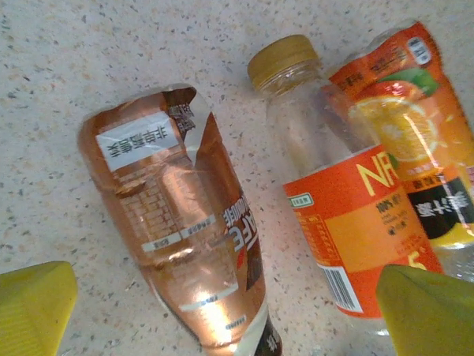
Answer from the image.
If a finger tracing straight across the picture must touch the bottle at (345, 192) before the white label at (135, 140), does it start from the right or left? Right.
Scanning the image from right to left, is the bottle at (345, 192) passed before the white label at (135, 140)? Yes.
